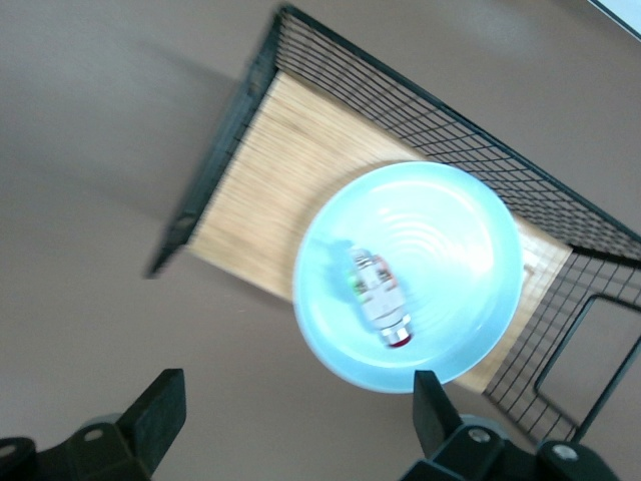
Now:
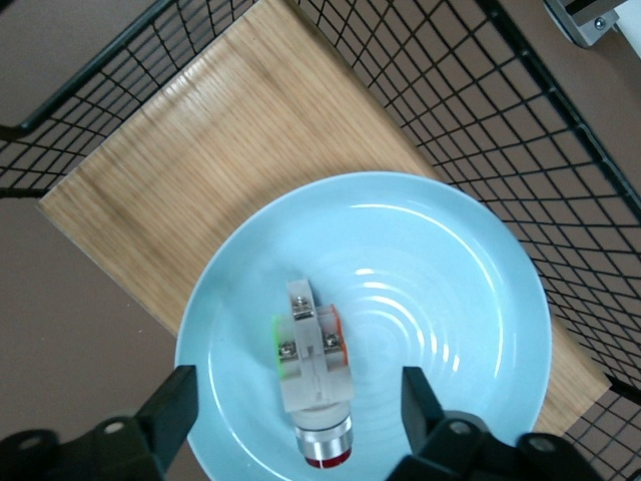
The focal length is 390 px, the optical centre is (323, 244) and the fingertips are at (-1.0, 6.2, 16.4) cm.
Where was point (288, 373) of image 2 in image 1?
[364, 300]
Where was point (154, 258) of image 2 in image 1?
[263, 259]
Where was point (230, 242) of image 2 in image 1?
[307, 236]
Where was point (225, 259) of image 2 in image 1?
[308, 247]
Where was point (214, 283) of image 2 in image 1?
[305, 263]
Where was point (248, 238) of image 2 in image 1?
[317, 231]
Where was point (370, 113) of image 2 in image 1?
[364, 128]
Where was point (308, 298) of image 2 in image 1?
[363, 254]
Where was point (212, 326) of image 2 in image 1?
[311, 288]
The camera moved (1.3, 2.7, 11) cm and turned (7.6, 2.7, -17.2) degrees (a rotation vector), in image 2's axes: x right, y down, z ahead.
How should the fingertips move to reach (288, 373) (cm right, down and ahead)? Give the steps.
Same point in image 1: (364, 300)
Lens distortion: small
With the camera's turn undone = (364, 300) rotated by (-7.6, -2.7, 17.2) degrees = (320, 360)
Parallax in x = 320 - 288 = 32 px
Pixels from centre = 320 - 323 = -3 px
Depth = (focal length * move right - pixels from centre * move ahead) / parallax = (390 * 1.3 - (-3) * 11) / 32 = (507 - (-33)) / 32 = 540 / 32 = 16.9 cm
Right of the camera = (x - centre x) * depth / focal length = (288 - 323) * 16.9 / 390 = -1.5 cm
Down from the camera = (y - centre y) * depth / focal length = (373 - 244) * 16.9 / 390 = 5.6 cm
From the fingertips = (right, down, depth) - fingertips = (-1.5, 5.6, 16.9) - (-1.0, 6.2, 16.4) = (-0.5, -0.6, 0.5) cm
Would closing now pinch that exact spot? maybe
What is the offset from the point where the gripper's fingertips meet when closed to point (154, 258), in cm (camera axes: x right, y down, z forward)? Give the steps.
Same point in image 1: (263, 259)
Lens distortion: small
With the camera's turn undone = (263, 259) rotated by (-7.6, -2.7, 17.2) degrees = (234, 289)
Parallax in x = 234 - 154 = 80 px
Pixels from centre = 234 - 323 = -89 px
Depth = (focal length * move right - pixels from centre * move ahead) / parallax = (390 * 1.3 - (-89) * 11) / 80 = (507 - (-979)) / 80 = 1486 / 80 = 18.6 cm
Right of the camera = (x - centre x) * depth / focal length = (154 - 323) * 18.6 / 390 = -8.1 cm
Down from the camera = (y - centre y) * depth / focal length = (258 - 244) * 18.6 / 390 = 0.7 cm
From the fingertips = (right, down, depth) - fingertips = (-8.1, 0.7, 18.6) - (-1.0, 6.2, 16.4) = (-7.1, -5.5, 2.2) cm
Would closing now pinch that exact spot? no
